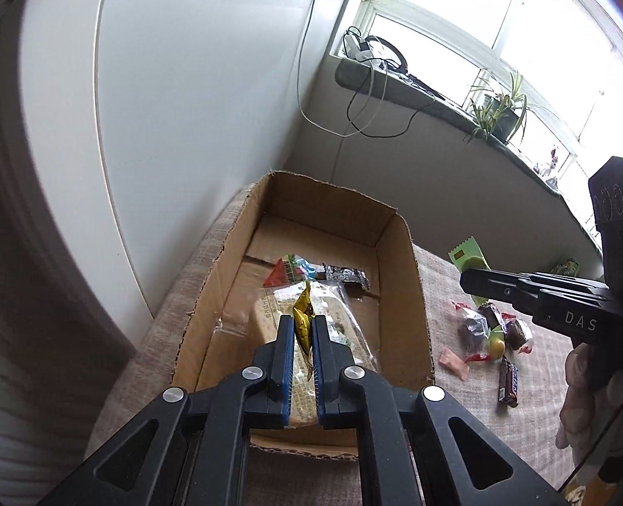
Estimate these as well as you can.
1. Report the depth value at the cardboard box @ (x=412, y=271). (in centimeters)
About 23.8 centimeters
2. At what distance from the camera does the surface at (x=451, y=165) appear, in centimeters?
About 61.2 centimeters
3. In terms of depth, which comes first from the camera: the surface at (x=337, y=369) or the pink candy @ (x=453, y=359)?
The surface at (x=337, y=369)
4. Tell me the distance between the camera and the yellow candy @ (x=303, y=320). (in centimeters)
About 11.9 centimeters
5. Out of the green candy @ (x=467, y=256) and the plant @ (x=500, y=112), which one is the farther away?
The plant
